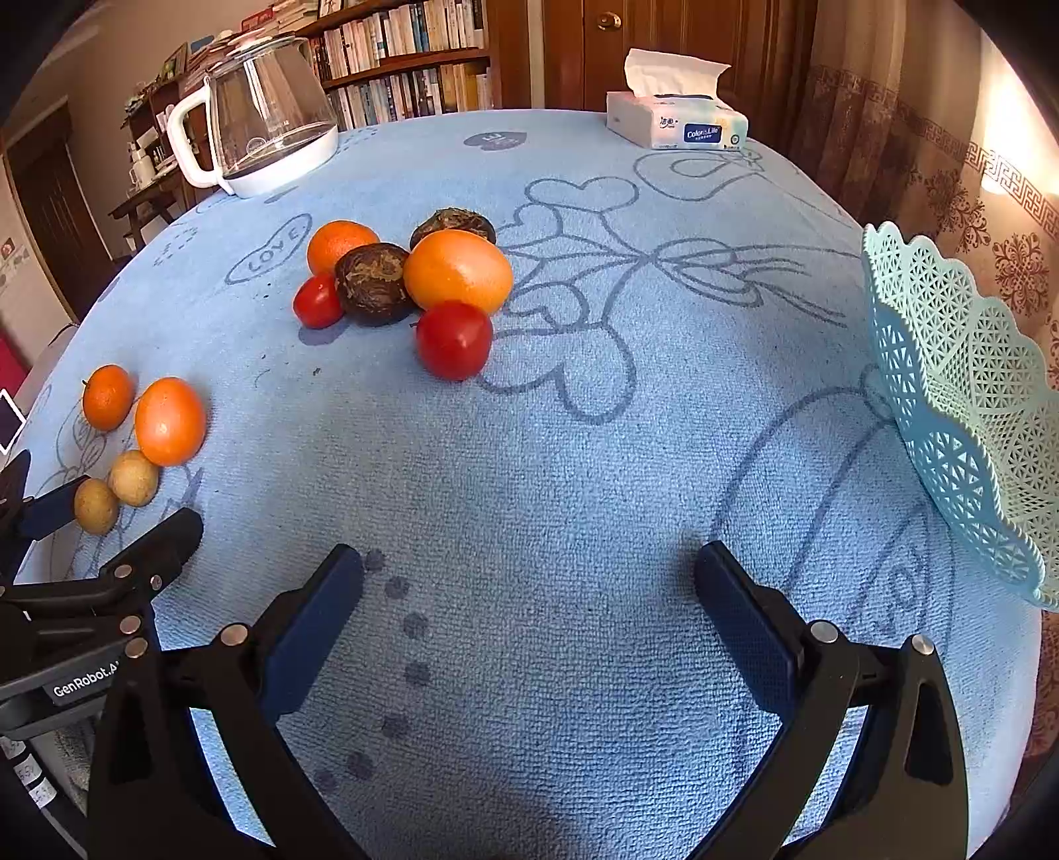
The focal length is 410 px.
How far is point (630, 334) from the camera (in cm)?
15.8
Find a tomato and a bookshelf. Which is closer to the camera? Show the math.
Tomato: pixel (454, 333), depth ≈ 13.5 cm
Bookshelf: pixel (505, 96), depth ≈ 88.4 cm
Comparison: 13.5 < 88.4
Answer: tomato
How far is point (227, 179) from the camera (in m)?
0.31
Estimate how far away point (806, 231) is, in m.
0.22
